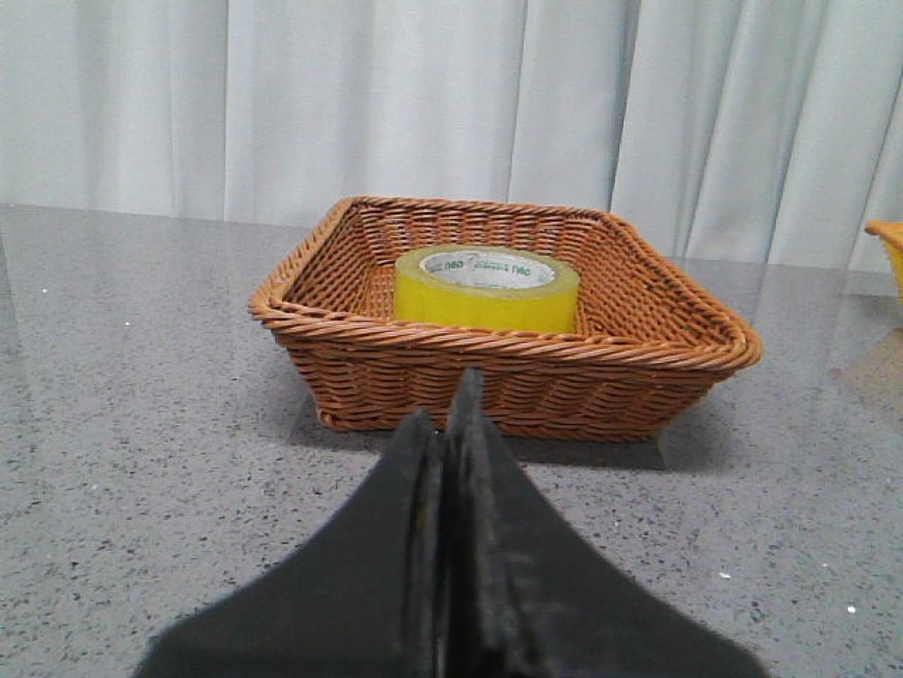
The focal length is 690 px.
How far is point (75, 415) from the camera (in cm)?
34.4
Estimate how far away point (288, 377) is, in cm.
40.4
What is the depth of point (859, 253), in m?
0.798
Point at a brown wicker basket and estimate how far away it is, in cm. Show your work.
Position in the image: (566, 389)
Edge pixels: (250, 307), (753, 330)
Size in the image = √((753 − 250)² + (330 − 307)²) = 504 px
Real size ≈ 23.8 cm
Depth = focal length × real size / size in the image = 690 × 23.8 / 504 = 32.6 cm
